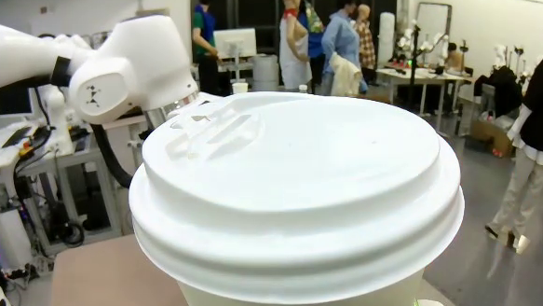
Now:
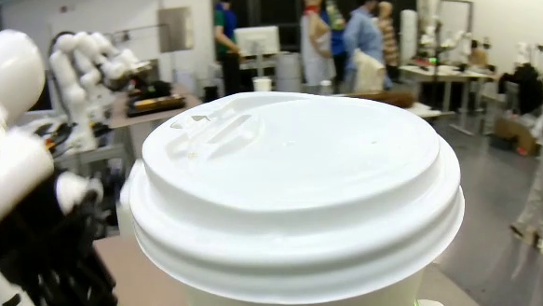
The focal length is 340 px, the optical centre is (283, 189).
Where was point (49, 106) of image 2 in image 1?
[28, 109]
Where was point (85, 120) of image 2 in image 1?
[63, 124]
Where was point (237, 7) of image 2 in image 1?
[216, 10]
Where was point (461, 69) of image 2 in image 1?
[438, 72]
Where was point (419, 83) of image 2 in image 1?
[395, 86]
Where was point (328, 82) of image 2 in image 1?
[305, 86]
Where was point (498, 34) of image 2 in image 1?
[476, 37]
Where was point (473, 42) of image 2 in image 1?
[450, 45]
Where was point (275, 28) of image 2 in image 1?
[253, 30]
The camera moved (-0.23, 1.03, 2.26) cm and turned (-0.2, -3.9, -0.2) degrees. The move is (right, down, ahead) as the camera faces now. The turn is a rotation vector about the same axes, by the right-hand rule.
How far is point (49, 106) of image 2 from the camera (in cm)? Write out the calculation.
Same point in image 1: (28, 109)
Lens distortion: too large to triangulate
Depth by eye ≈ 233.7 cm
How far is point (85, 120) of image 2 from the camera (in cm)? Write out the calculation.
Same point in image 1: (63, 124)
Lens distortion: too large to triangulate
Depth by eye ≈ 179.1 cm
